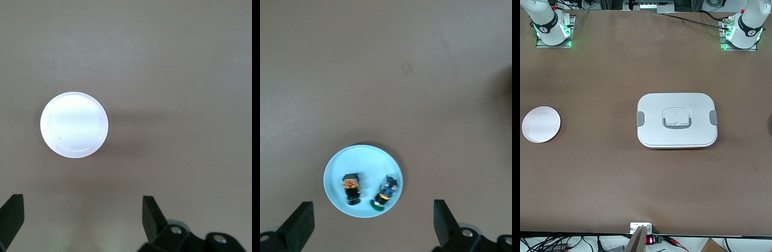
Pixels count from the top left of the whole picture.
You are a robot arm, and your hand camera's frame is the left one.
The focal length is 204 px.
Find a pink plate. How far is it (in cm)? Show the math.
Pixel: (74, 124)
Edge pixels: (50, 100), (98, 148)
Size in the image = √((98 − 50)² + (148 − 100)²) = 68 px
Actual size ≈ 18.5 cm
Depth = focal length × actual size ÷ size in the image = 204 × 18.5 ÷ 68 = 55.5 cm
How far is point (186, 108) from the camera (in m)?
0.566
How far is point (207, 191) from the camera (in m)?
0.621
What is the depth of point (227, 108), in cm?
56.8
